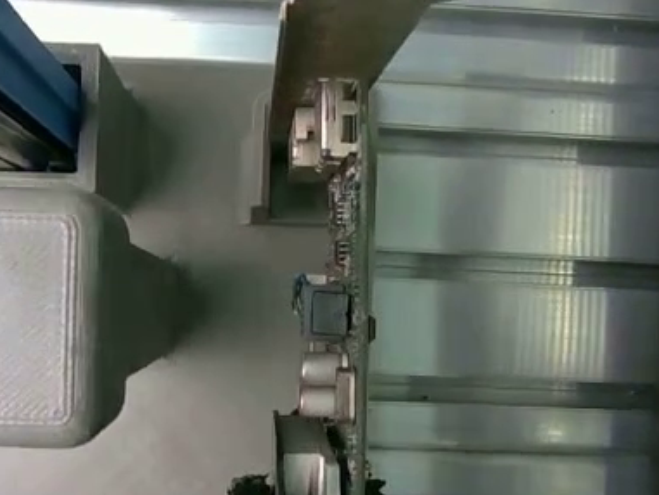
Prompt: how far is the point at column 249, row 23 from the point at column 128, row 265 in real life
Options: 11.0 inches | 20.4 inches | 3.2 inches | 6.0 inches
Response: 6.0 inches

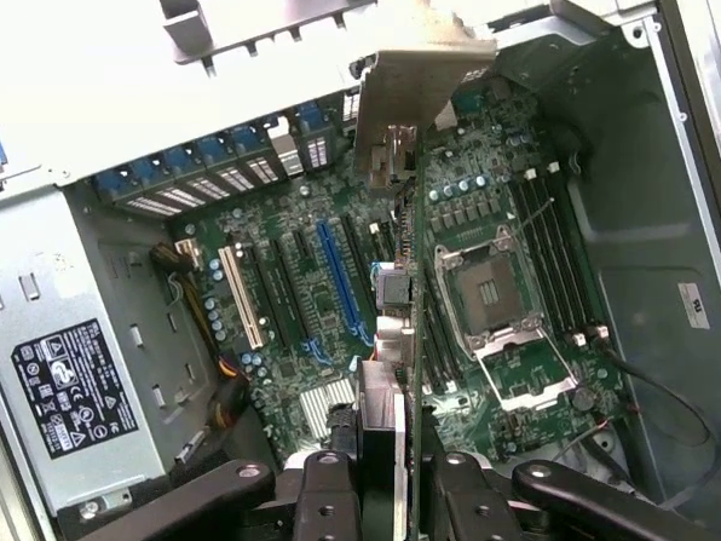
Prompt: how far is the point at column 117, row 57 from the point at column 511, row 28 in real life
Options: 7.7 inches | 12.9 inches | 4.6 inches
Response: 12.9 inches

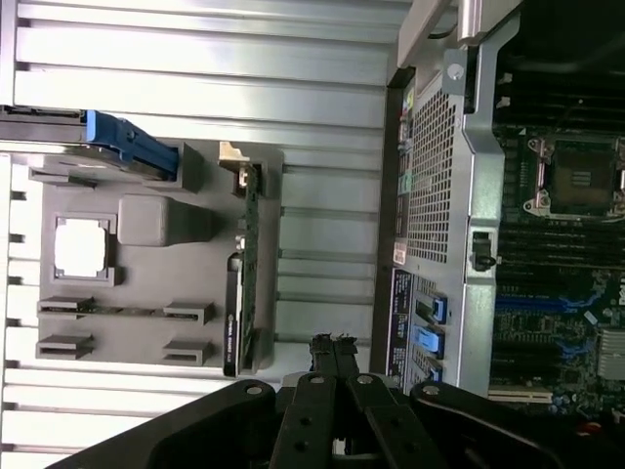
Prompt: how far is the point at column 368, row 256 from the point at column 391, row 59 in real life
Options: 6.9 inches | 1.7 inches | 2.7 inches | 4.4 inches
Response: 6.9 inches

